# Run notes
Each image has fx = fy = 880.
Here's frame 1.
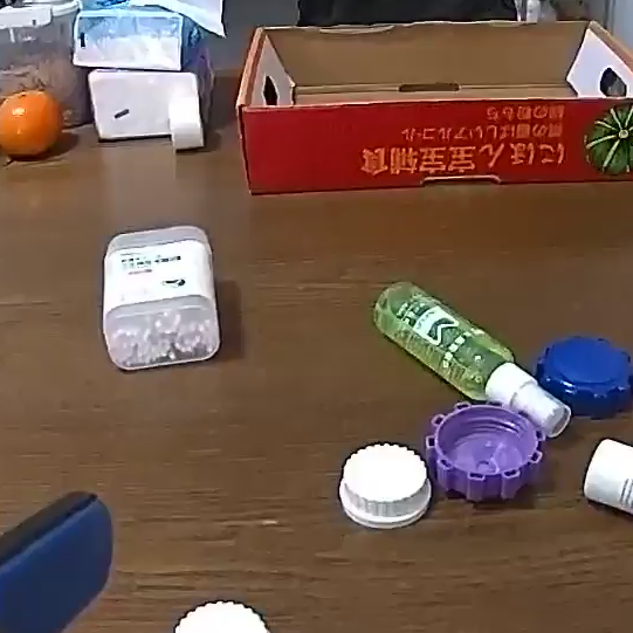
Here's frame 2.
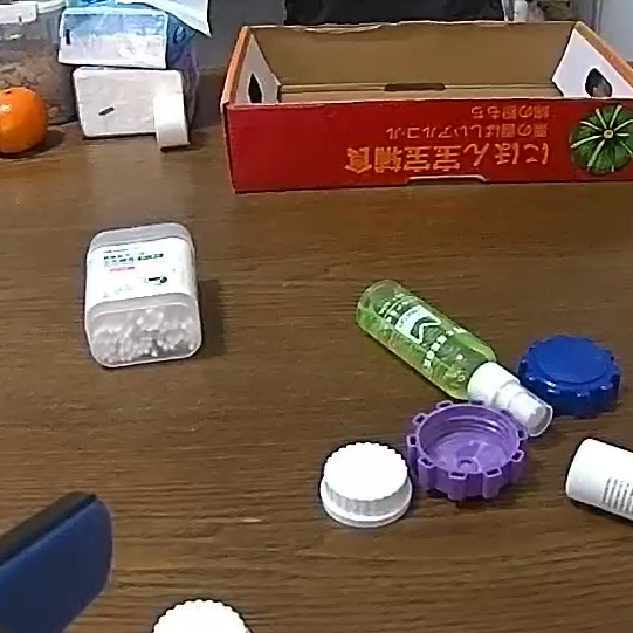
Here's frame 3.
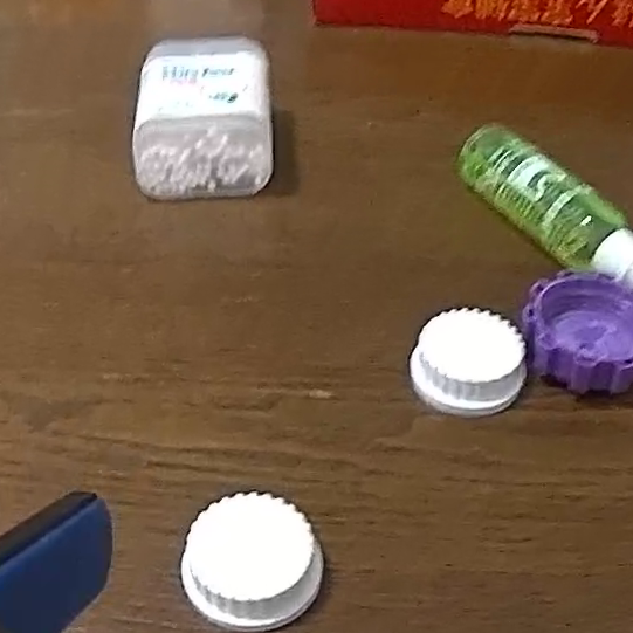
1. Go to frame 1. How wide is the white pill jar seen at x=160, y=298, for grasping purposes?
Approximately 2.6 inches.
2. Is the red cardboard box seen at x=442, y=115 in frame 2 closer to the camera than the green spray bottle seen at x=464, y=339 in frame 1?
No.
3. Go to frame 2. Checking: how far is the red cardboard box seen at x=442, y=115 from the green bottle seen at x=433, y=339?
Approximately 9.5 inches.
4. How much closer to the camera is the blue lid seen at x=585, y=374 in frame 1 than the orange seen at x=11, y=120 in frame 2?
10.6 inches.
